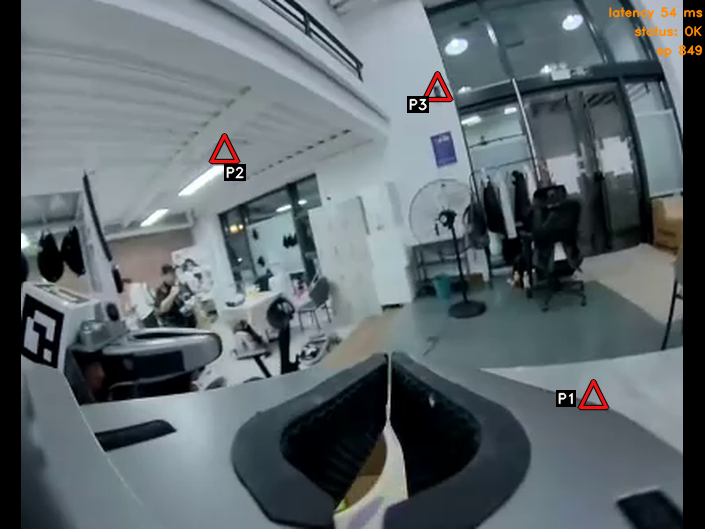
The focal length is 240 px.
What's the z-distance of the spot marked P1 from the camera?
1.1 feet

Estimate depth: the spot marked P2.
9.8 feet

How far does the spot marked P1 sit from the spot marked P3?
12.2 feet

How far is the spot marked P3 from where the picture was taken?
8.9 feet

